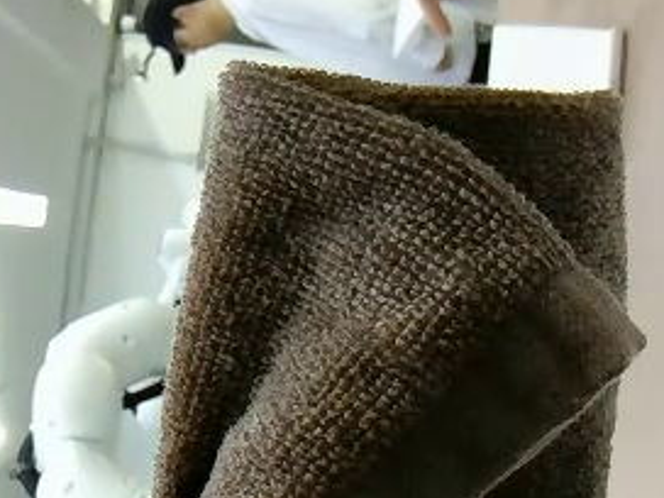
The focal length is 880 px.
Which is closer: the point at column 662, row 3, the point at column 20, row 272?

the point at column 662, row 3

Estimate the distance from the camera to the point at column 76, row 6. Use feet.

17.1 ft

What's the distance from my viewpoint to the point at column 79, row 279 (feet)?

18.1 ft

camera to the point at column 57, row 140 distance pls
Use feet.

16.4 ft

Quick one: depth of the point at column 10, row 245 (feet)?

14.6 ft

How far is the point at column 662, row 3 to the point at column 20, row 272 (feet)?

14.7 ft

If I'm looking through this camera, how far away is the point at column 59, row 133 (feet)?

16.6 ft

